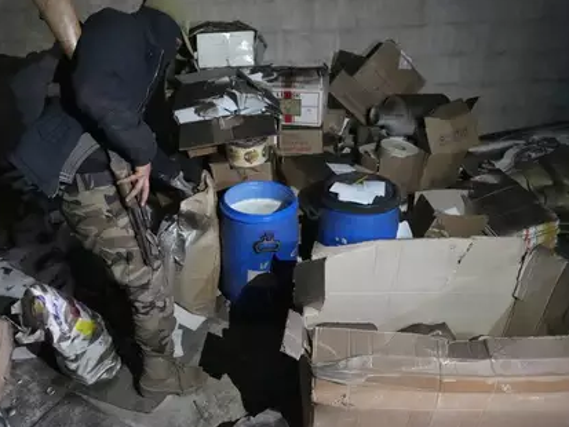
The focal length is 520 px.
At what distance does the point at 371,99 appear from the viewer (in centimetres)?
304

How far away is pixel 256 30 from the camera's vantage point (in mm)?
2913

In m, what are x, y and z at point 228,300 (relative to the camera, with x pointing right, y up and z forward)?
(-0.26, -0.39, 2.34)

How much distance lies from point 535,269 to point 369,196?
607 millimetres

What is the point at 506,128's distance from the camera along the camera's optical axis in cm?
344

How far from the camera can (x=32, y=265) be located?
252 cm

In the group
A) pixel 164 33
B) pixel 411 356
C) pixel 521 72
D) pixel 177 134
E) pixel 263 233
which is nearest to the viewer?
pixel 411 356

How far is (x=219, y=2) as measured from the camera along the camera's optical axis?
2869mm

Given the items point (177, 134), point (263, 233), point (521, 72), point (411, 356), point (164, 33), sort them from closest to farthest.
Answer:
point (411, 356) < point (164, 33) < point (263, 233) < point (177, 134) < point (521, 72)

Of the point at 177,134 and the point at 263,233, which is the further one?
the point at 177,134

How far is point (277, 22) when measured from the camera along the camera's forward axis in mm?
2967

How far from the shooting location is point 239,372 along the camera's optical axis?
206cm

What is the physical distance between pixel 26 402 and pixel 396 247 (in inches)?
58.0

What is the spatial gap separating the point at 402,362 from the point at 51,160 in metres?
1.16

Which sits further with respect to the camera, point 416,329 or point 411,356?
point 416,329

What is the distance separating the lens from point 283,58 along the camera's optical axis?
310cm

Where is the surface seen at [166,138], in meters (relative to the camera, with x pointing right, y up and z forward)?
(-0.72, 0.46, 3.11)

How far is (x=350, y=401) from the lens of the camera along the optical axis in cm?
135

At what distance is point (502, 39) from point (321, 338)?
2.50m

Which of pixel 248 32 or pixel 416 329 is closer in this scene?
pixel 416 329

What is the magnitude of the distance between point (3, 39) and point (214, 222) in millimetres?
1970

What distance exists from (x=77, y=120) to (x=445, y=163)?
1.89 meters

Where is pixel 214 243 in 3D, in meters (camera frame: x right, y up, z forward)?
(-0.29, -0.12, 2.13)
